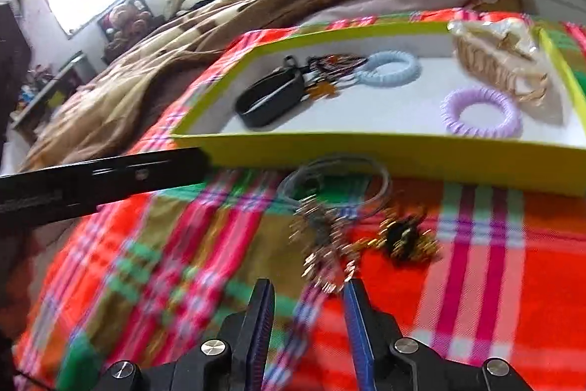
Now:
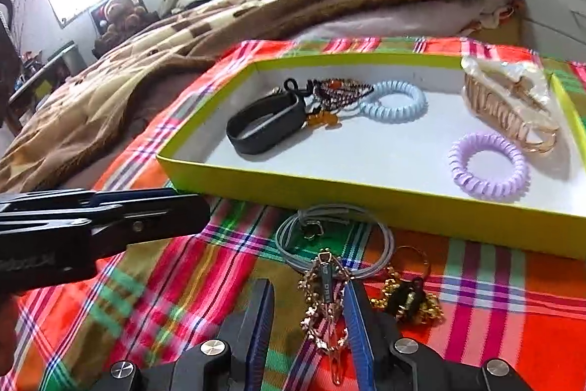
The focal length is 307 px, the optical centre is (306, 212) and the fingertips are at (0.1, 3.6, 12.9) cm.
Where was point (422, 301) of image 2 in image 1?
[419, 237]
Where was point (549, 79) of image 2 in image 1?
[536, 34]
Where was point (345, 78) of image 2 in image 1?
[343, 53]
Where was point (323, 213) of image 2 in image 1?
[324, 165]
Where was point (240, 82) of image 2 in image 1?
[245, 66]
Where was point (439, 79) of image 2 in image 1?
[432, 46]
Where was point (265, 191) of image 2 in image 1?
[270, 153]
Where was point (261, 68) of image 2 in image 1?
[264, 52]
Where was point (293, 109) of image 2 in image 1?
[293, 82]
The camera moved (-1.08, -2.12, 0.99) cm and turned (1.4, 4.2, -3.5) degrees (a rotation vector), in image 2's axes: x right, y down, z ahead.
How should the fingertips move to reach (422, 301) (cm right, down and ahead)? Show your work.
Match in image 1: (419, 237)
Lens distortion: too large to triangulate
Depth ≈ 11.8 cm
Right of the camera ≈ 4.9 cm
Down from the camera ≈ 3.7 cm
From the fingertips = (right, down, depth) - fingertips = (4.9, 3.7, 11.8) - (0.1, 3.6, 12.9) = (4.8, 0.1, -1.1) cm
Between the fingers? maybe
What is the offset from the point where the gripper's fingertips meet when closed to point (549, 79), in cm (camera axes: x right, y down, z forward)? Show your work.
Match in image 1: (536, 34)
Lens distortion: too large to triangulate
Depth ≈ 16.6 cm
Right of the camera ≈ 19.0 cm
Down from the camera ≈ -10.4 cm
From the fingertips = (right, down, depth) - fingertips = (19.0, -10.4, 16.6) - (0.1, 3.6, 12.9) = (18.9, -14.0, 3.7) cm
Between the fingers? no
